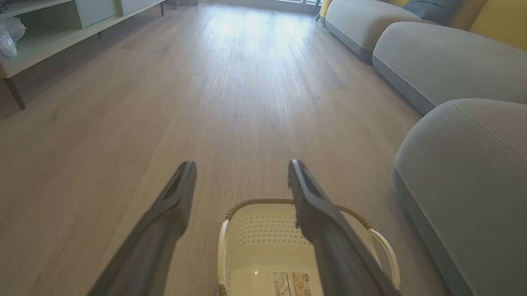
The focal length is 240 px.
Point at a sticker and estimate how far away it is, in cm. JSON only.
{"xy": [290, 282], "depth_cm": 50.3}
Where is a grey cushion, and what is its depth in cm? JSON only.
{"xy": [477, 159], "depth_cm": 44.3}
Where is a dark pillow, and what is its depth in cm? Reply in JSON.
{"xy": [438, 1], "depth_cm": 155.9}
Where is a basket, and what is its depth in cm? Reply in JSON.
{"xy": [266, 270], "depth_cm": 51.9}
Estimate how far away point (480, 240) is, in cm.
41.0
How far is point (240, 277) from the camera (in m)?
0.501
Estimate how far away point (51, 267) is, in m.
0.494
